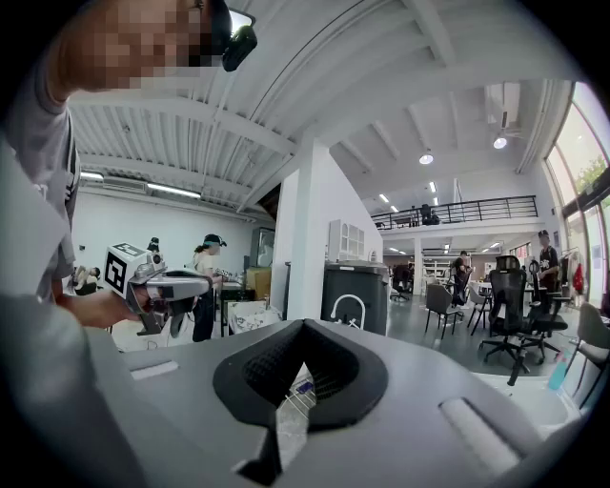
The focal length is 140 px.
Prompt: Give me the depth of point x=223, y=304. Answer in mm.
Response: Roughly 1760 millimeters from the viewpoint.

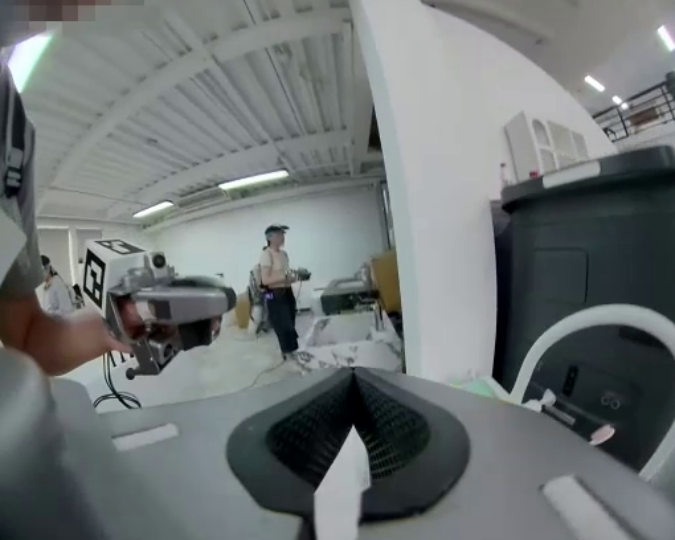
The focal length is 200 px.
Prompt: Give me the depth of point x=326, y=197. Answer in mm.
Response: Roughly 3870 millimeters from the viewpoint.

